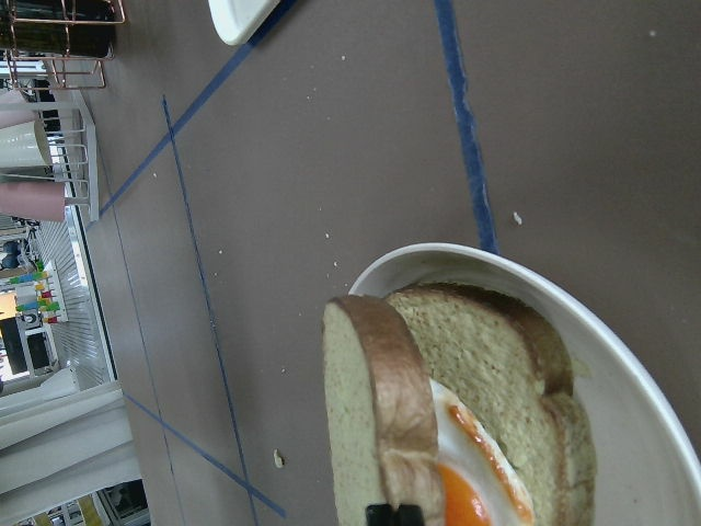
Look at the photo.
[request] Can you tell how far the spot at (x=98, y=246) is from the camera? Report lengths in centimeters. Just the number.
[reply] 109.0
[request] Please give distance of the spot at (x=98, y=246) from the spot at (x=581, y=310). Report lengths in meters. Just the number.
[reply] 1.118
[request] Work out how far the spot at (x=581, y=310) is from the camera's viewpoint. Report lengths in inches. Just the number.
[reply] 6.3
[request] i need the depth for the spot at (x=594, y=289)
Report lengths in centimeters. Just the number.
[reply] 18.4
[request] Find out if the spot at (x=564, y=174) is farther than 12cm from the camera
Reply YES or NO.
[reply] YES.
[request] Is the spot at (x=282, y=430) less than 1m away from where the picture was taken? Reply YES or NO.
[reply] YES.
